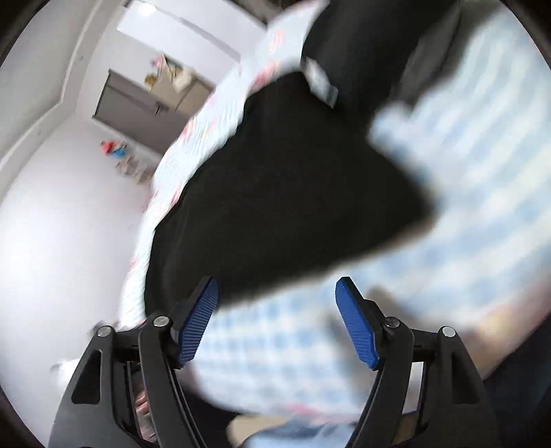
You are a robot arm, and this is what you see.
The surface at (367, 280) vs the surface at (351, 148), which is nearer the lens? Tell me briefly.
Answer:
The surface at (367, 280).
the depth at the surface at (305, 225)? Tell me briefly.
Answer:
Depth: 6.9 inches.
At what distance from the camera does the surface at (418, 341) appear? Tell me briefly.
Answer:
Its depth is about 2.4 inches.
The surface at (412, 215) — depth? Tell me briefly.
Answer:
Close to 4.8 inches.
